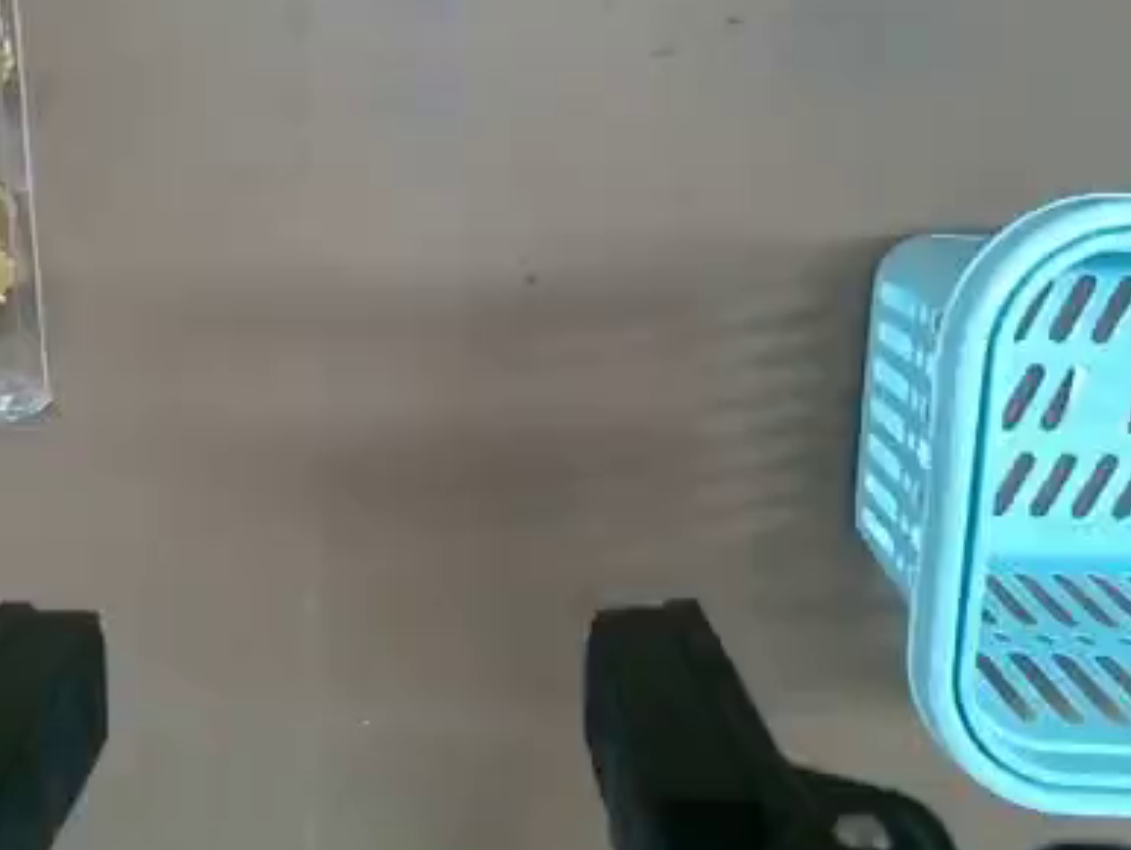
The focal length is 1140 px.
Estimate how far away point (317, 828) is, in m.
0.626
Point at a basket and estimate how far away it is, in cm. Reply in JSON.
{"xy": [1109, 417], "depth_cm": 58.4}
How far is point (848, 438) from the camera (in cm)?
58.9
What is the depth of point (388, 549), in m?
0.602
